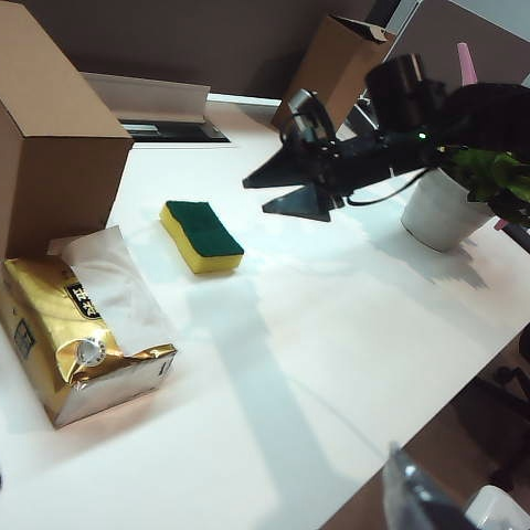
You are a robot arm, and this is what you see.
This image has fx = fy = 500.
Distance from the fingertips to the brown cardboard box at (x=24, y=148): 33 centimeters.
